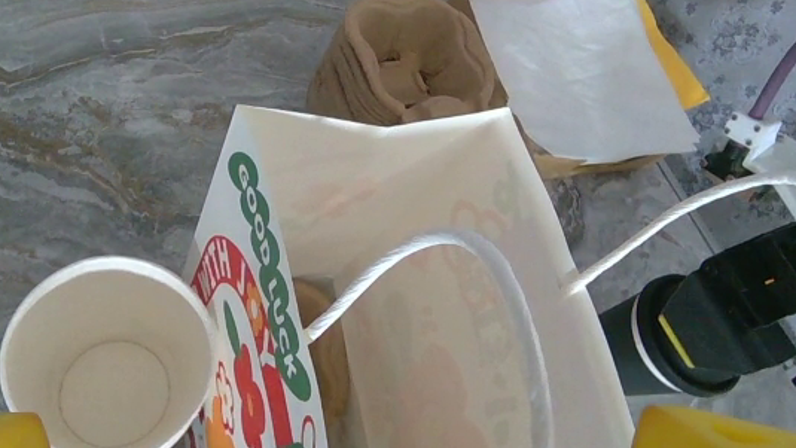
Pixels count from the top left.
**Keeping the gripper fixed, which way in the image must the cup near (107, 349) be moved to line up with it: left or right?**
right

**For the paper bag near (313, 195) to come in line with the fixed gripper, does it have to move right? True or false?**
true

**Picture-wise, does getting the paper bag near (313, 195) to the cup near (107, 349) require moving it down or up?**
down

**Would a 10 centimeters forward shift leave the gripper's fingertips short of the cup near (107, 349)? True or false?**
true

